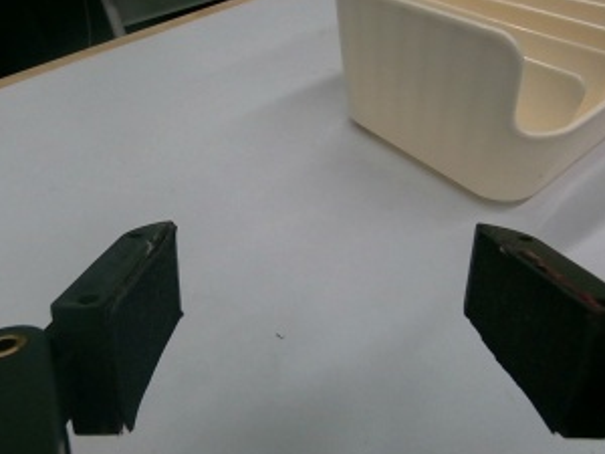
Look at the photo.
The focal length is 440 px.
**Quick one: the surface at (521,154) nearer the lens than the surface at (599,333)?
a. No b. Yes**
a

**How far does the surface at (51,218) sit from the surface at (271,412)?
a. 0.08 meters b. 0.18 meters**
b

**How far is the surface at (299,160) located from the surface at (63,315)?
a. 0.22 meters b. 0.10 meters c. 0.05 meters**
a

